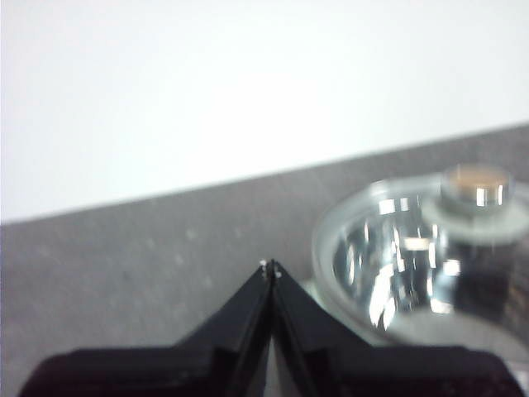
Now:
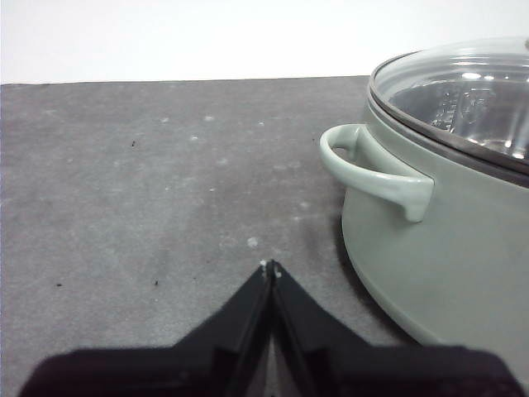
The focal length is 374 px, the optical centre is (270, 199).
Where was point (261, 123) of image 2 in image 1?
[238, 233]
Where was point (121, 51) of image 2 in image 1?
[104, 180]
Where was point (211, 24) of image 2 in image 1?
[182, 145]
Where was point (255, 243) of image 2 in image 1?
hidden
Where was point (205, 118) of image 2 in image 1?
[187, 236]
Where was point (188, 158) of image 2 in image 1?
[176, 284]
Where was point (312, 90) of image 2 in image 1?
[280, 187]
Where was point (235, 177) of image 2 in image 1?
[220, 299]
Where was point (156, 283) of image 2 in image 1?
out of view
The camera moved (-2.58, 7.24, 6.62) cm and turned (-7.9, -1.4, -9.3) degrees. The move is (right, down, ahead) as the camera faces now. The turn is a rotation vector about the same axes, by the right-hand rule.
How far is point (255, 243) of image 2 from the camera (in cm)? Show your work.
In image 1: hidden, so can't triangulate
Depth by eye ≈ 32.2 cm
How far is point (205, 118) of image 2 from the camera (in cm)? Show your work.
In image 1: (187, 236)
Lens distortion: small
With the camera's turn undone = (187, 236) rotated by (7.9, 1.4, 9.3) degrees = (196, 171)
Parallax in y = 171 − 118 = 53 px
Pixels from centre = 171 − 199 = -28 px
Depth = (focal length × move down − pixels from centre × move ahead) / parallax = (374 × 7.24 − (-28) × 6.62) / 53 = (2707.76 − (-185.36)) / 53 = 2893.12 / 53 = 54.6 cm
